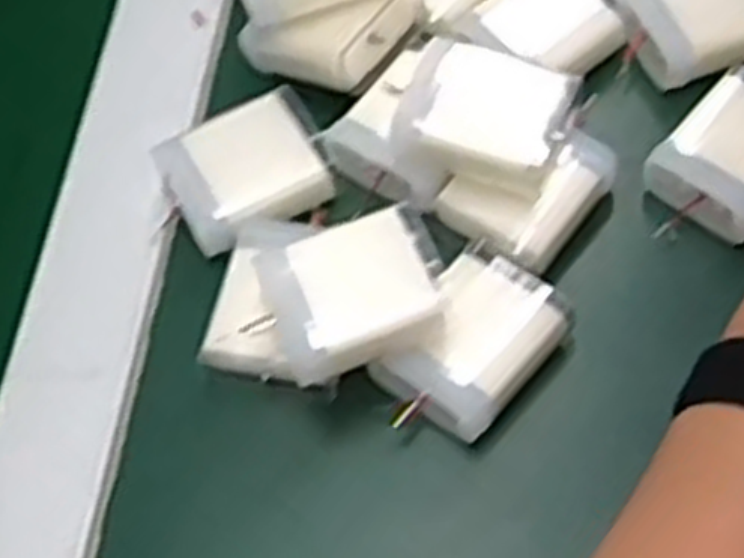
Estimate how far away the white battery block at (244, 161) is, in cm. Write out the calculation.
Endpoints: (174, 206), (314, 139)
True size: about 5.1 cm
Apparent size = sqrt((314 - 174)^2 + (206 - 139)^2) = 155 px
Focal length: about 1190 px
Depth = focal length * true size / apparent size = 1190 * 5.1 / 155 = 39.2 cm
